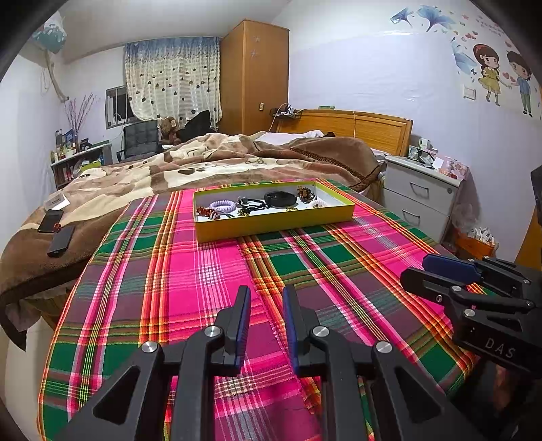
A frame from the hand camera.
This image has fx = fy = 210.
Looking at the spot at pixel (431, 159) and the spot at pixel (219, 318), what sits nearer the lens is the spot at pixel (219, 318).
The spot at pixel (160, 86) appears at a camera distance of 1815 mm.
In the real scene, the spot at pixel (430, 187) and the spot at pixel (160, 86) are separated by 2868 mm, point to point.
